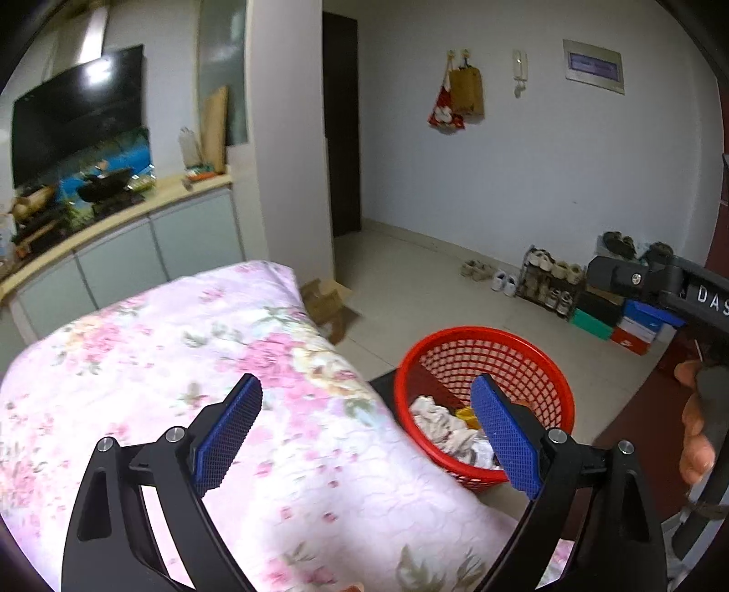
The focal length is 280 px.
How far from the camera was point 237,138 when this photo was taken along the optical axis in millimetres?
886

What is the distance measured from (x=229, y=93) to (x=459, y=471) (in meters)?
1.31

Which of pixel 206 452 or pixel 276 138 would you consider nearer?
pixel 206 452

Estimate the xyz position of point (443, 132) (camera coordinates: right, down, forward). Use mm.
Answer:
(557, -1191, 1652)

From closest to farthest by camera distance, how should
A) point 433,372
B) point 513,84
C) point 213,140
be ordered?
point 433,372 → point 213,140 → point 513,84

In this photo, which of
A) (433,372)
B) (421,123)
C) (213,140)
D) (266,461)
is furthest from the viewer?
(421,123)

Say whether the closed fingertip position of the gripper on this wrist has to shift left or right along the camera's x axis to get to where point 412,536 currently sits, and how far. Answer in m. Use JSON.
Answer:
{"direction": "right", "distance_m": 0.032}

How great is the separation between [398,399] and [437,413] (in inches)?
1.73

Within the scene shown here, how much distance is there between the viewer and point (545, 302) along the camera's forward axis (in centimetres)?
144.7

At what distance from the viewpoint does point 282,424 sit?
21.6 centimetres

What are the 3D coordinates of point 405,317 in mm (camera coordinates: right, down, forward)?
(218, 78, 1458)

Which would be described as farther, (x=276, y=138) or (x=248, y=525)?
(x=276, y=138)

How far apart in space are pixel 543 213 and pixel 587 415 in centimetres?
121.3

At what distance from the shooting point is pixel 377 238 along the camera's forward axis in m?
2.35

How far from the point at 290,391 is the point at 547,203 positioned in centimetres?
180.7

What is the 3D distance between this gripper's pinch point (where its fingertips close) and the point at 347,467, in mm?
104

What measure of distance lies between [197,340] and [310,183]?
89.9cm

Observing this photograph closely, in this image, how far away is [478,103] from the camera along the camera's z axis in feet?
4.34

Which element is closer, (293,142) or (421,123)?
(293,142)

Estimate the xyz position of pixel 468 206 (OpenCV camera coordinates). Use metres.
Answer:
(0.741, -0.681, 1.821)

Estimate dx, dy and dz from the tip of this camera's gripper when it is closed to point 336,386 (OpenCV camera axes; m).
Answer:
(-0.025, 0.044, 0.123)

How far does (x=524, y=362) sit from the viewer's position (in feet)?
1.05

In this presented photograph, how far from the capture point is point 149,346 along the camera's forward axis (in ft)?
0.95

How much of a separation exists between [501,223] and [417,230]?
74.4cm

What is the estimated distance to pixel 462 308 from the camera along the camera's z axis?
1508 millimetres

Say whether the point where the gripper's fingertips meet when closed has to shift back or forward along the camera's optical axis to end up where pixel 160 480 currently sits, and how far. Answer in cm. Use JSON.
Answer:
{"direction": "back", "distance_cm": 8.6}

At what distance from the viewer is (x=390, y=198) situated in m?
2.26
